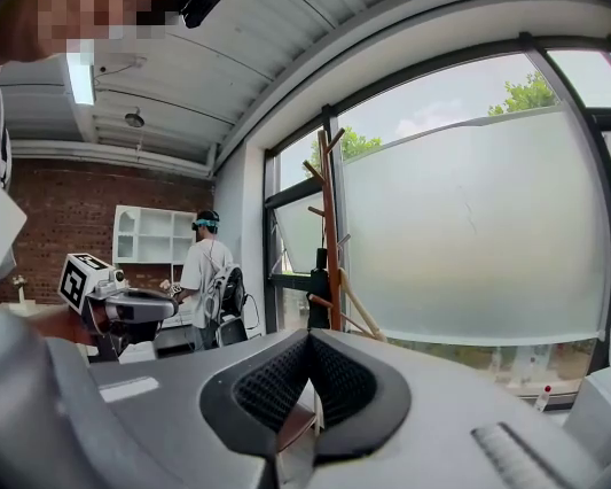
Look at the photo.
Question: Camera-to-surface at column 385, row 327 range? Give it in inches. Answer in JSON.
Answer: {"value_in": 40.2}

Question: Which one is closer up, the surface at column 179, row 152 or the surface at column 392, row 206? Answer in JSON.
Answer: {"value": "surface at column 392, row 206"}

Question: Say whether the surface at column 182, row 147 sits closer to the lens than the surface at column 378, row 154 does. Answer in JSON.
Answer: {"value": false}

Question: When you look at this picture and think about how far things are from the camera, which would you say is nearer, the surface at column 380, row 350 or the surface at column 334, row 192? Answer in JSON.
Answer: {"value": "surface at column 380, row 350"}

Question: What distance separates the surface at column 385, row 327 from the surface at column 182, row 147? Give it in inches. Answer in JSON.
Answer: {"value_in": 125.1}

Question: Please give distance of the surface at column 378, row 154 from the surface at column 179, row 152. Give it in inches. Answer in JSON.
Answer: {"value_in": 106.3}

